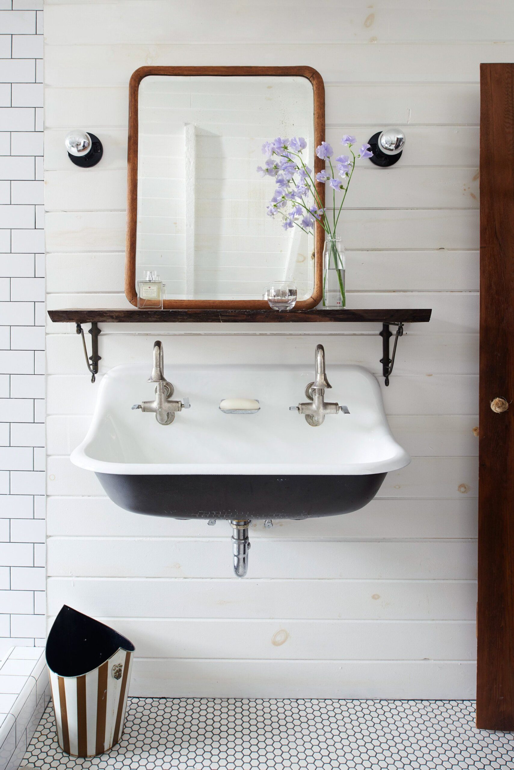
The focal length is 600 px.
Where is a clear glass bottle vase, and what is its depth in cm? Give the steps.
Position in the image: (334, 273)
Edges: (333, 237), (334, 307)
Size in the image = √((334 - 333)² + (307 - 237)²) = 70 px
Real size ≈ 24.7 cm
Distance = focal length × real size / size in the image = 600 × 24.7 / 70 = 211.7 cm
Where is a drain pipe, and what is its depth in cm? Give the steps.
Position in the image: (240, 546)
Edges: (240, 520), (241, 577)
Size in the image = √((241 - 240)² + (577 - 520)²) = 57 px
Real size ≈ 19.3 cm
Distance = focal length × real size / size in the image = 600 × 19.3 / 57 = 203.2 cm
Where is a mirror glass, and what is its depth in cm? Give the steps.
Position in the image: (218, 185)
Edges: (217, 77), (220, 299)
Size in the image = √((220 - 217)² + (299 - 77)²) = 222 px
Real size ≈ 80.4 cm
Distance = focal length × real size / size in the image = 600 × 80.4 / 222 = 217.3 cm
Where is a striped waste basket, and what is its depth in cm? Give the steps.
Position in the image: (87, 681)
Edges: (80, 612), (92, 755)
Size in the image = √((92 - 80)² + (755 - 612)²) = 144 px
Real size ≈ 48.3 cm
Distance = focal length × real size / size in the image = 600 × 48.3 / 144 = 201.2 cm
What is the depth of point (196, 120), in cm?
215.8
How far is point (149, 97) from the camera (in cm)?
215.1
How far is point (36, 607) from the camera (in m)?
2.312
